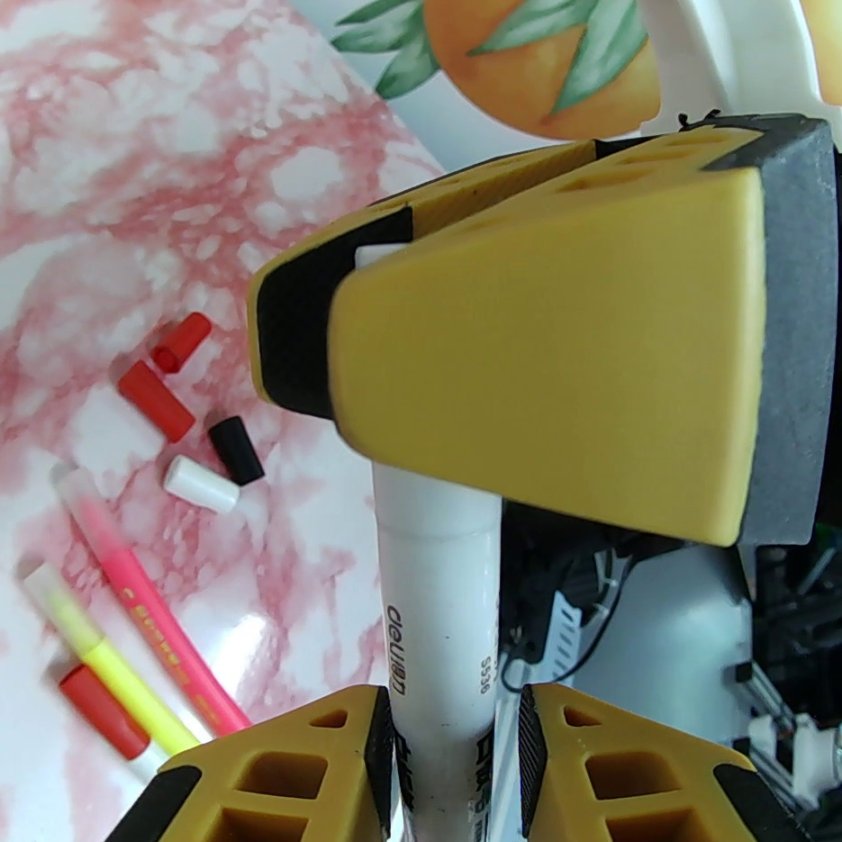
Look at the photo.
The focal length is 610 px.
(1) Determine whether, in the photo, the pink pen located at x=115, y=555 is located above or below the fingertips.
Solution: The pink pen located at x=115, y=555 appears above the fingertips in the photo.
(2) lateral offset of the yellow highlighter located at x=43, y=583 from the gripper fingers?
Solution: To line the gripper up with the yellow highlighter located at x=43, y=583, it needs to move 14 cm to the left.
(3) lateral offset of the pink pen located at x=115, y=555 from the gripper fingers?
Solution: To line the gripper up with the pink pen located at x=115, y=555, it needs to move 12 cm to the left.
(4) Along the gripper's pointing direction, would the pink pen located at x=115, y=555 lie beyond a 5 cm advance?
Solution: yes
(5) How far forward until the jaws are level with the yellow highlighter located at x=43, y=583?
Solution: Looking down the gripper's axis, the fingertips are behind the yellow highlighter located at x=43, y=583 by 7 cm.
